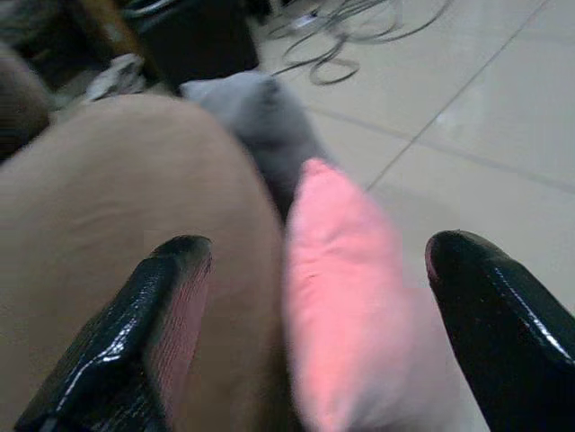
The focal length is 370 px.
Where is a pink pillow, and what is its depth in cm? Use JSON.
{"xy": [352, 314], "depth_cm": 31.9}
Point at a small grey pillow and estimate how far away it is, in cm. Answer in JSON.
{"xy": [252, 103], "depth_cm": 54.4}
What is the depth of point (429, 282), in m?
0.101
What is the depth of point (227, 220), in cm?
37.3
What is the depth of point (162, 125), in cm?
51.0
